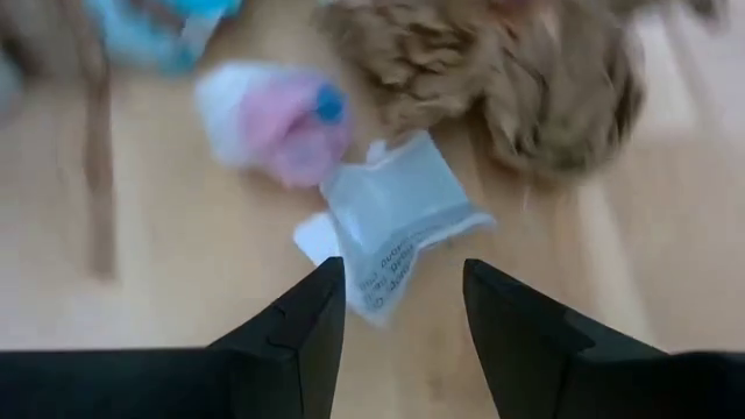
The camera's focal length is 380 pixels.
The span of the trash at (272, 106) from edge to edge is 4.8 cm.
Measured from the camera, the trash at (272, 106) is 11.4 cm away.
